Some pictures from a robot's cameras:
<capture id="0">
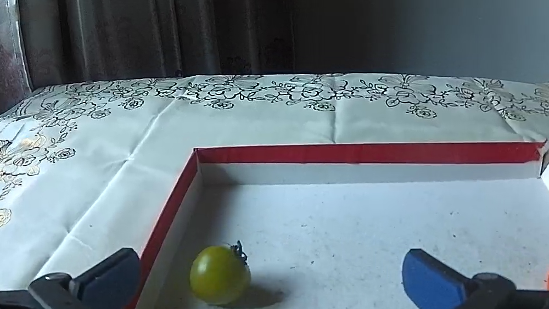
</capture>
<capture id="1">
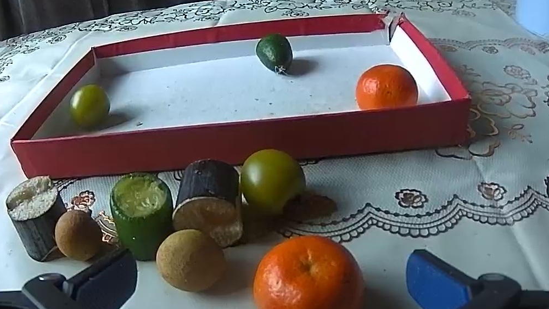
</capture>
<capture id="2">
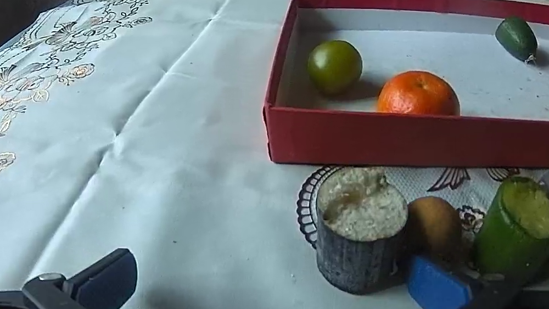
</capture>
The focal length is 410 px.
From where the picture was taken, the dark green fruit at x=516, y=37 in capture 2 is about eleven inches away.
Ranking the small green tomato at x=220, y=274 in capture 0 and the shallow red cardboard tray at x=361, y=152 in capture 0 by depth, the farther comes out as the shallow red cardboard tray.
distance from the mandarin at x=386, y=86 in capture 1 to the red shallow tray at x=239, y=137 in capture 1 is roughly four inches
